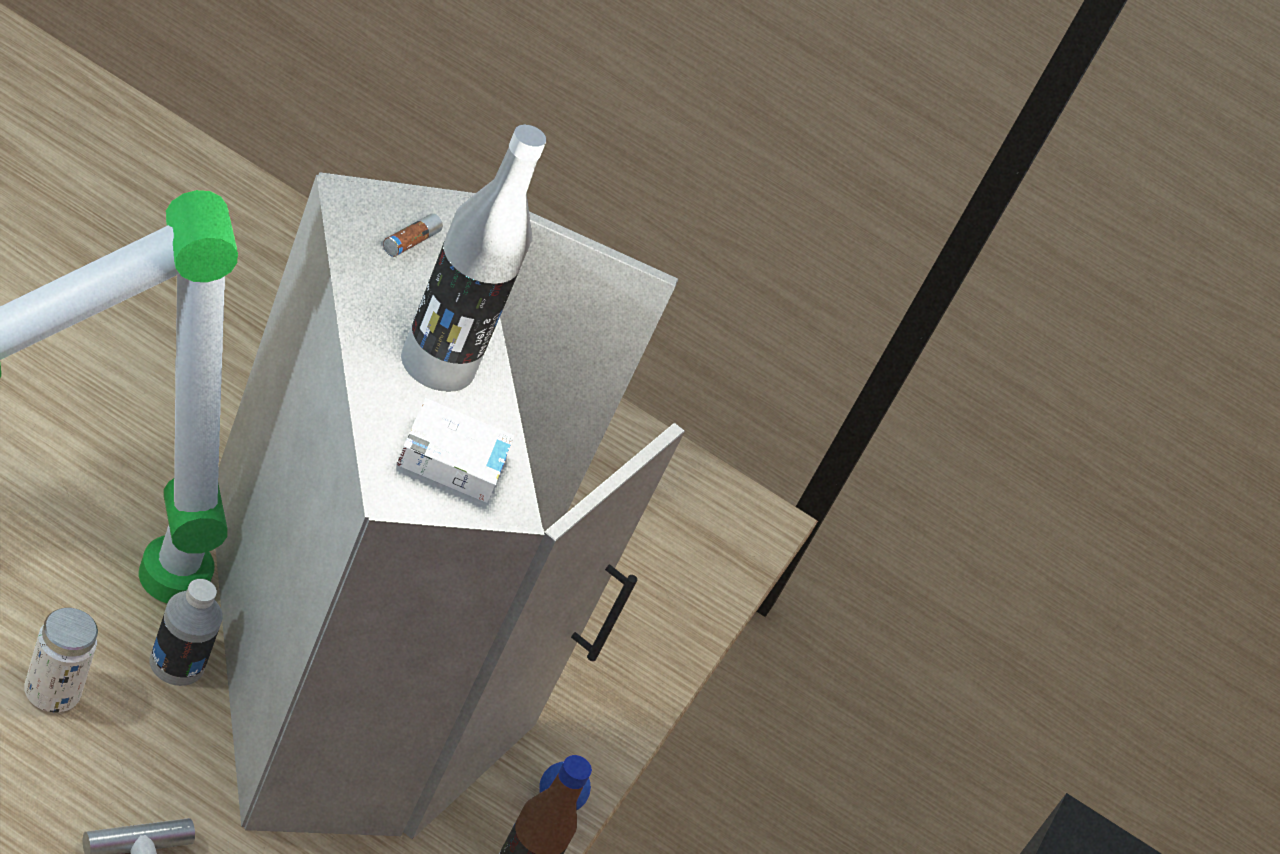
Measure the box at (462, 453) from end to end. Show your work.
True size ≈ 9.2 cm
Endpoints: (410, 431), (500, 469)
Apparent size = √((500 − 410)² + (469 − 431)²) = 98 px
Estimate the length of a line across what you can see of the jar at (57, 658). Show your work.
True size ≈ 5.9 cm
Endpoints: (34, 651), (89, 668)
Apparent size = √((89 − 34)² + (668 − 651)²) = 58 px
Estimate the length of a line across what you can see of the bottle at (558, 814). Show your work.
True size ≈ 5.3 cm
Endpoints: (530, 799), (576, 824)
Apparent size = √((576 − 530)² + (824 − 799)²) = 52 px
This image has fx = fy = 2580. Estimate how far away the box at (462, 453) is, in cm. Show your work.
Distance from the camera = focal length × true size ÷ apparent size = 2580 × 9.2 ÷ 98 = 242.2 cm
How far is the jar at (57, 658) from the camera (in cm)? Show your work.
Distance from the camera = focal length × true size ÷ apparent size = 2580 × 5.9 ÷ 58 = 262.4 cm
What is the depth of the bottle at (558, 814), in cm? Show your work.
Distance from the camera = focal length × true size ÷ apparent size = 2580 × 5.3 ÷ 52 = 263.0 cm
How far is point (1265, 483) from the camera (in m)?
5.20
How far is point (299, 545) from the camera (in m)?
2.58
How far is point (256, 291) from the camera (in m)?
3.26
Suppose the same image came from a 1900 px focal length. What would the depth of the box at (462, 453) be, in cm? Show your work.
Distance from the camera = focal length × true size ÷ apparent size = 1900 × 9.2 ÷ 98 = 178.4 cm
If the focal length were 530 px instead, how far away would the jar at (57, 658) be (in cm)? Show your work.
Distance from the camera = focal length × true size ÷ apparent size = 530 × 5.9 ÷ 58 = 53.9 cm
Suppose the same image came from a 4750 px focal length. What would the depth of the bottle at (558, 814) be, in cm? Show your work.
Distance from the camera = focal length × true size ÷ apparent size = 4750 × 5.3 ÷ 52 = 484.1 cm
